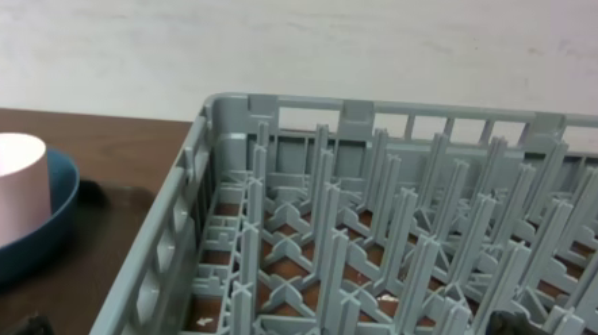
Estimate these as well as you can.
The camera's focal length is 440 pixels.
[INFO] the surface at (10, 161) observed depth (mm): 333
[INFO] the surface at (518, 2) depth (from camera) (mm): 544
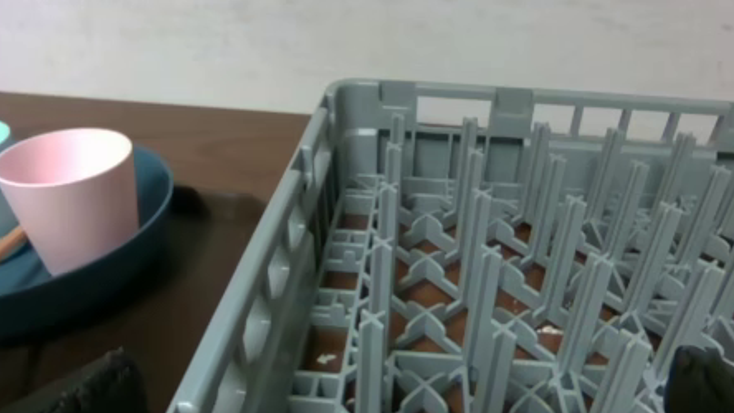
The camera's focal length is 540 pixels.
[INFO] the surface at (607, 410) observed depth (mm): 227
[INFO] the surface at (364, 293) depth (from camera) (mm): 347
